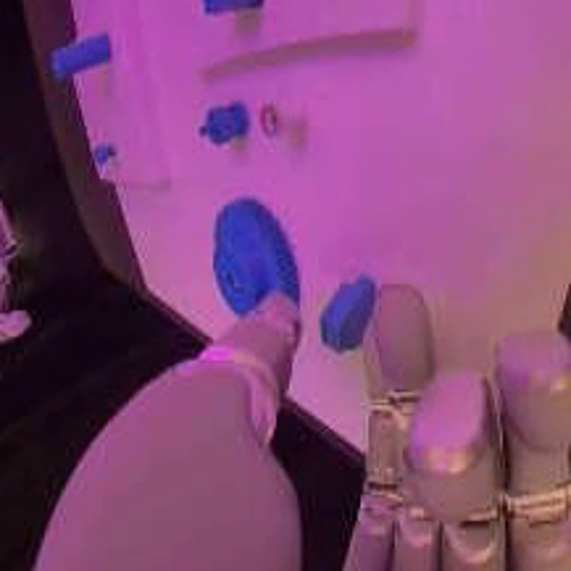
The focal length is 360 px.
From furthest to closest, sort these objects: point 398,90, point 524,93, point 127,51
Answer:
1. point 127,51
2. point 398,90
3. point 524,93

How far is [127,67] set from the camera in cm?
23.0

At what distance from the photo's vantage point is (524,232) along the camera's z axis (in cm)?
9.9

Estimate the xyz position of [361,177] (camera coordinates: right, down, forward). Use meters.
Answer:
(0.029, -0.035, 0.143)

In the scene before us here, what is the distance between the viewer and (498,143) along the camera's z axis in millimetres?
96

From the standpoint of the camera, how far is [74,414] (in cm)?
75.8

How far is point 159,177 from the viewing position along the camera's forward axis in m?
0.263

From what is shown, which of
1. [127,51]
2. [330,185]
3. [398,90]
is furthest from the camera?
[127,51]

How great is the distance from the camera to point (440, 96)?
0.104 m

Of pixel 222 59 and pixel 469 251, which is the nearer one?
pixel 469 251

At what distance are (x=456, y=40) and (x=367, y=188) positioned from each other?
59mm

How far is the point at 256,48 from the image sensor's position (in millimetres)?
154

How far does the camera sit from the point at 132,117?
25.4cm

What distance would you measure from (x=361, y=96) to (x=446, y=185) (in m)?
0.040

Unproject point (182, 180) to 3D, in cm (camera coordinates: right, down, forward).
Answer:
(-7.2, -6.2, 25.2)

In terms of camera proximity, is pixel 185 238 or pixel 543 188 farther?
pixel 185 238

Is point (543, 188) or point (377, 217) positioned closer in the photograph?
point (543, 188)

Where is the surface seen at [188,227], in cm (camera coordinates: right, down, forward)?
(-7.4, -3.7, 27.5)

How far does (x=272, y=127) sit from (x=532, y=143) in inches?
3.67

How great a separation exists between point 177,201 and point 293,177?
0.130 m

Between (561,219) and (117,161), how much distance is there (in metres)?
0.319

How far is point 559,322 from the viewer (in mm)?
98

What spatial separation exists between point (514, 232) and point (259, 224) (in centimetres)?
12.2
